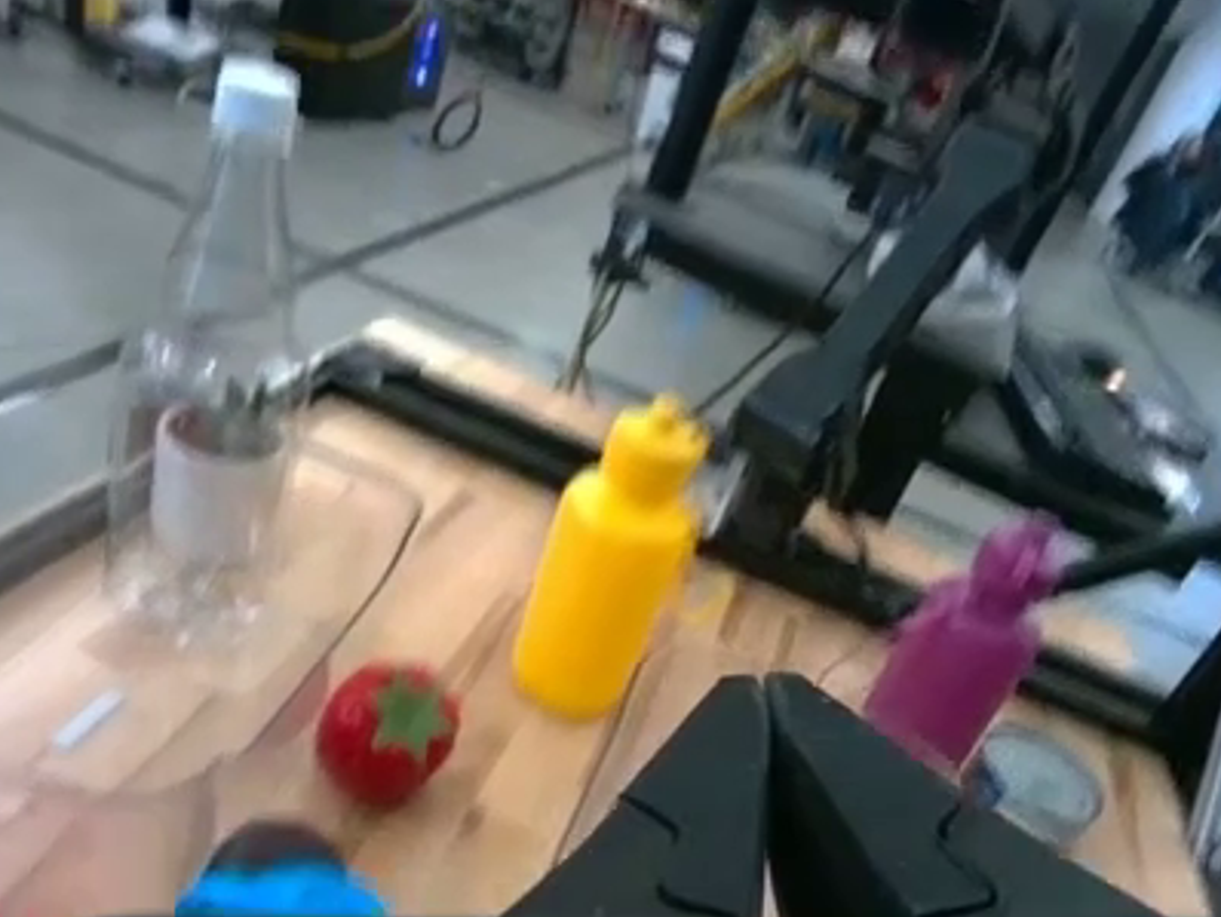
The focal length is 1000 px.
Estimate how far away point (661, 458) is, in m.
0.51
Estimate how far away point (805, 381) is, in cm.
71.8
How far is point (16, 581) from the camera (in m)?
0.53
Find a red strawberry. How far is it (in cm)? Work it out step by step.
Position in the image: (391, 725)
Endpoints: (334, 782), (438, 677)
Apparent size = √((438 − 334)² + (782 − 677)²) = 148 px
Real size ≈ 6.8 cm
Distance from the camera = focal length × real size / apparent size = 1000 × 6.8 / 148 = 45.9 cm
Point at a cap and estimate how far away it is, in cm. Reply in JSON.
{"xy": [253, 111], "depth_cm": 39.6}
